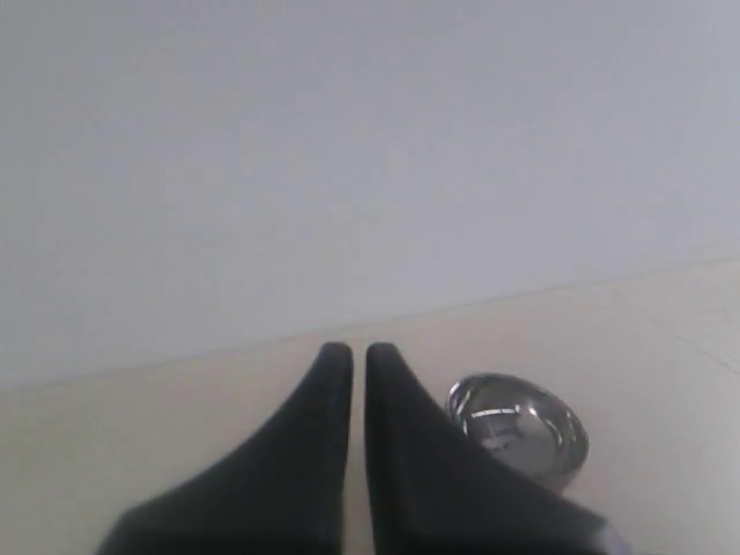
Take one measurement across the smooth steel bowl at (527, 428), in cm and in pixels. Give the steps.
True size ≈ 14.1 cm
Edges: (455, 384), (584, 462)
Apparent size = √((584 - 455)² + (462 - 384)²) = 151 px
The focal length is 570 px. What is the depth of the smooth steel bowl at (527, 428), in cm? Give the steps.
Distance from the camera = focal length · true size / apparent size = 570 · 14.1 / 151 = 53.2 cm
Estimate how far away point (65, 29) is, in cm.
48.1
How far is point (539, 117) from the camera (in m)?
0.688
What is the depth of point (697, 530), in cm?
46.0
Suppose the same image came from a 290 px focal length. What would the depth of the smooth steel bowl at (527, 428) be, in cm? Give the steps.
Distance from the camera = focal length · true size / apparent size = 290 · 14.1 / 151 = 27.1 cm
